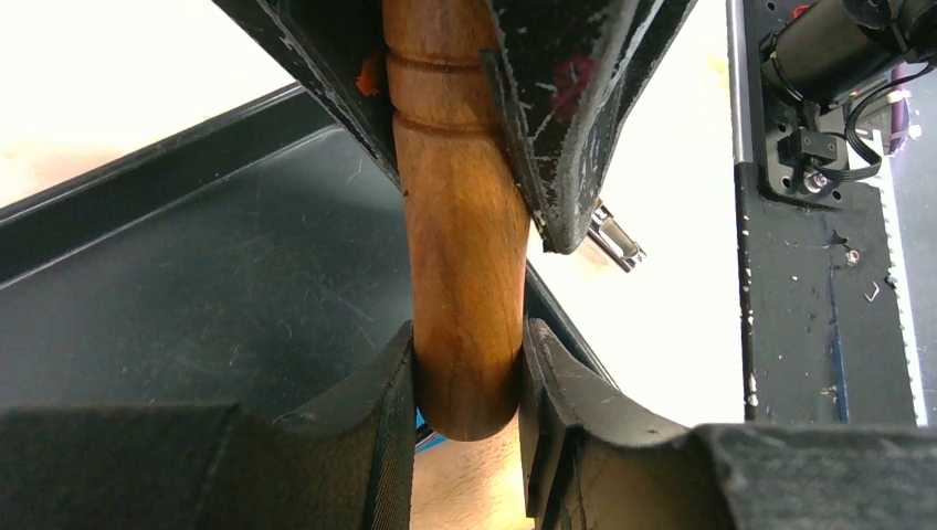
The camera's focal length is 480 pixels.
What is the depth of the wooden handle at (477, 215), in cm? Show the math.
True span ≈ 2.5 cm
Opposite edges: (406, 222), (526, 211)
Span in pixels = √((526 − 406)² + (222 − 211)²) = 121 px
Distance from the camera = focal length × true span ÷ span in pixels = 480 × 2.5 ÷ 121 = 9.9 cm
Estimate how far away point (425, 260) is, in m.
0.101
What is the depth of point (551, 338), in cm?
13.0
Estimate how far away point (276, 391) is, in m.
0.207
